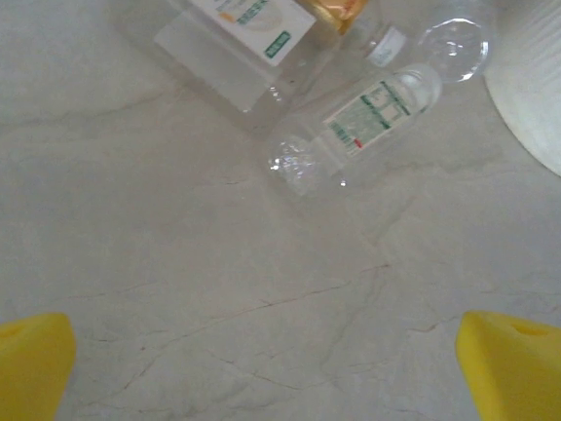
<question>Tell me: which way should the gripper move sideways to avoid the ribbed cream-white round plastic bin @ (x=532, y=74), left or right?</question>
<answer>left</answer>
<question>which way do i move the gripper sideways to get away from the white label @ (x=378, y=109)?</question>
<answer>left</answer>
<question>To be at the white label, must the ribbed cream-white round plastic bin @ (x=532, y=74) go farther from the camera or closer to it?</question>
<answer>closer</answer>
